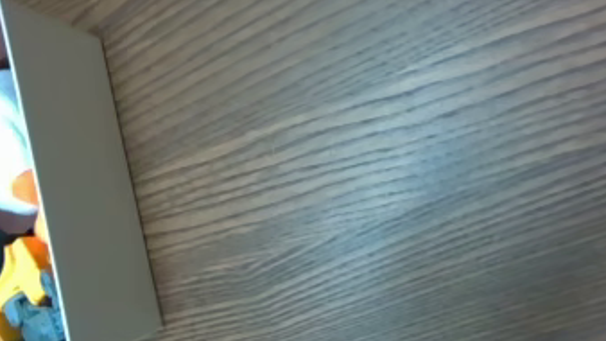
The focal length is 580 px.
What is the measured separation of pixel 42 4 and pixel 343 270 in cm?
27.0

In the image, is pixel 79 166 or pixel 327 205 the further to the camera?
pixel 327 205

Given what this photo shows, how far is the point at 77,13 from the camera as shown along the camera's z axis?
38.2 cm

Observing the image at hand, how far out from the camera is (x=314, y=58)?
0.34 m

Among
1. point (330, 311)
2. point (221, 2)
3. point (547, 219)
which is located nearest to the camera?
point (547, 219)

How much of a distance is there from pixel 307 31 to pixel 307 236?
11.9 centimetres

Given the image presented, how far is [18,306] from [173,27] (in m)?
0.19

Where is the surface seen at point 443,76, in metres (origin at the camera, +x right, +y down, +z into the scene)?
(0.075, -0.051, 0.322)

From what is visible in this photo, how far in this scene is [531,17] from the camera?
312mm

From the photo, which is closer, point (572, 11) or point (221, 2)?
point (572, 11)

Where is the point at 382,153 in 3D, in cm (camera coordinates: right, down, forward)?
(4.4, -0.9, 32.8)

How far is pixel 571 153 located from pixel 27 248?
29.3cm

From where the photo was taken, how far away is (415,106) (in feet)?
1.07

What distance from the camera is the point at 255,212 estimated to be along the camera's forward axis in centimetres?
34.5

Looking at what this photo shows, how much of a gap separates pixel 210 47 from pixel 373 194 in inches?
5.27

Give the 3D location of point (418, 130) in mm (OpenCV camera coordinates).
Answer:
(62, -22, 324)

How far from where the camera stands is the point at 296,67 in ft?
1.12

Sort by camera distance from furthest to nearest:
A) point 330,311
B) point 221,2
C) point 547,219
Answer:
point 221,2, point 330,311, point 547,219

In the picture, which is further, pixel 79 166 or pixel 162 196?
pixel 162 196

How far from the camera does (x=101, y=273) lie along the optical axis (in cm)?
30.4

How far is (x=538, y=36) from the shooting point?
1.020 ft

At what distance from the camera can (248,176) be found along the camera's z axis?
348 mm
